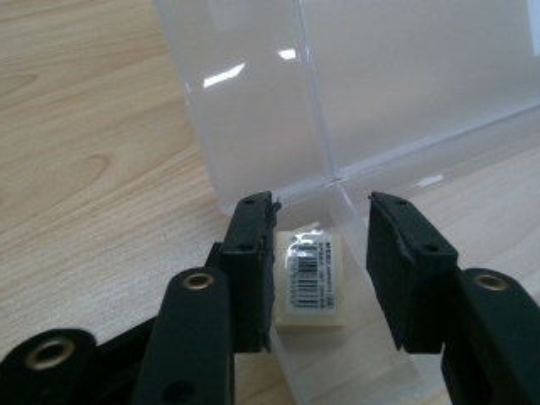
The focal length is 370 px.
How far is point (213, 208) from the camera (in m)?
0.147
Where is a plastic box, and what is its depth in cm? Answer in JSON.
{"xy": [454, 105], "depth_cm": 14.8}
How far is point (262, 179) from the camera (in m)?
0.125
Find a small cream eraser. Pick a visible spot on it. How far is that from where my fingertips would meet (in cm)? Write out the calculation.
Where the fingertips would meet: pixel (316, 227), depth ≈ 11.4 cm
Small cream eraser: pixel (307, 306), depth ≈ 11.9 cm
Ahead = object depth - fingertip depth = 11.9 - 11.4 = 0.5 cm
Right of the fingertips ≈ -0.2 cm
Down from the fingertips ≈ 2.6 cm
Distance = sqrt(ahead^2 + right^2 + down^2) = sqrt(0.5^2 + (-0.2)^2 + 2.6^2) = 2.7 cm
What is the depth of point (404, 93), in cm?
13.9
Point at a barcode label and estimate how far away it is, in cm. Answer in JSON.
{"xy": [307, 257], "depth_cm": 11.6}
